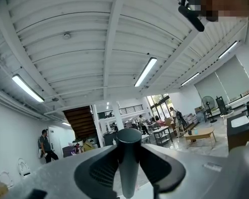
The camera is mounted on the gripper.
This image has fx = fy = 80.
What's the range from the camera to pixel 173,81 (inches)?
~150.3 in
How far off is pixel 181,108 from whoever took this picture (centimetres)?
~499.8 cm
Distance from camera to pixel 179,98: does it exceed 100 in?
yes
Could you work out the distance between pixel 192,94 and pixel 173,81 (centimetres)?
~221.7 cm
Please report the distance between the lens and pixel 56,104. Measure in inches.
~97.8 in
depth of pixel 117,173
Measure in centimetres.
~167.6 cm
